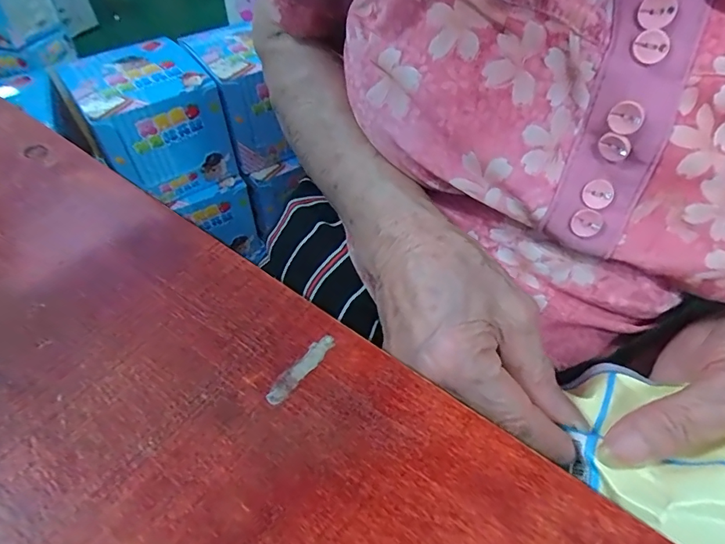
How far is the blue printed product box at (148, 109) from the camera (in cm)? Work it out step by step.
Opposite edges: (127, 45), (182, 193)
Real size ≈ 20.0 cm
Size in the image = √((182 - 127)² + (193 - 45)²) = 158 px
Focal length ≈ 450 px
Distance = focal length × real size / size in the image = 450 × 20.0 / 158 = 57.0 cm
